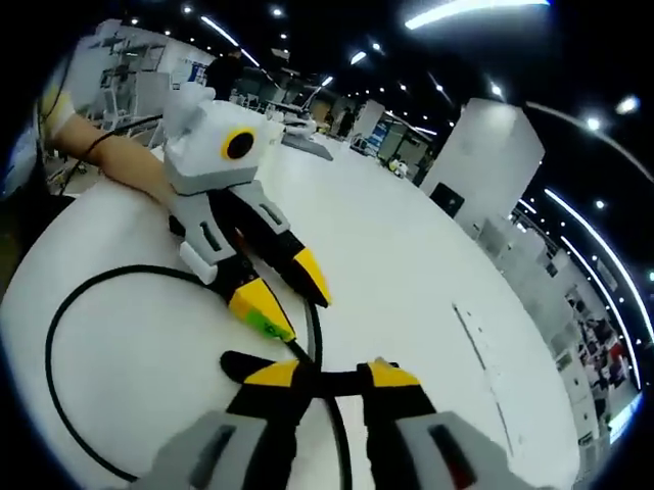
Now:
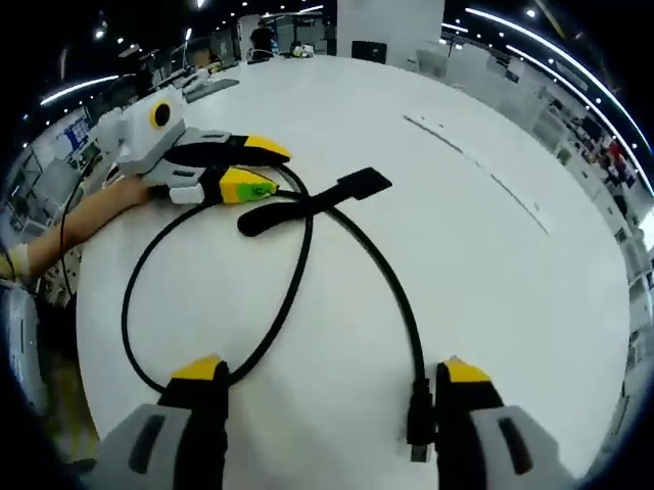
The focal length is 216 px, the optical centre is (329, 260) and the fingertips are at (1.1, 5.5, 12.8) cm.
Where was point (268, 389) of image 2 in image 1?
out of view
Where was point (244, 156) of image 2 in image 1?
[285, 268]
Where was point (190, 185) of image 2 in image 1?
[205, 259]
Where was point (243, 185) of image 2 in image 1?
[258, 313]
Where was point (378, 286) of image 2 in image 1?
out of view
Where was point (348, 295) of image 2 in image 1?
out of view
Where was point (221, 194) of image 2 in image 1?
[231, 297]
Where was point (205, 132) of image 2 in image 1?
[267, 201]
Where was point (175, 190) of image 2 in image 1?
[187, 247]
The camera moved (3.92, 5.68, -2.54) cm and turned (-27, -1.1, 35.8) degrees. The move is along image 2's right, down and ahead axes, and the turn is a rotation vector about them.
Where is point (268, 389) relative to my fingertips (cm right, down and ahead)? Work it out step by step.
Same point in image 1: out of view, so can't triangulate
Estimated depth: about 11.0 cm
Right of the camera: about -3.7 cm
Down from the camera: about 7.9 cm
Offset = (right, down, depth) - fingertips = (-3.7, 7.9, 11.0) - (1.1, 5.5, 12.8) = (-4.8, 2.4, -1.8) cm
Would the fingertips close on that exact spot? no
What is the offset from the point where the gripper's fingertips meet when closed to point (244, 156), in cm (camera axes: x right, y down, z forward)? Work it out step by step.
Same point in image 1: (285, 268)
Lens distortion: too large to triangulate
Estimated depth: about 18.9 cm
Right of the camera: about -8.6 cm
Down from the camera: about -10.6 cm
Offset = (right, down, depth) - fingertips = (-8.6, -10.6, 18.9) - (1.1, 5.5, 12.8) = (-9.7, -16.1, 6.1) cm
Would the fingertips close on that exact spot? no
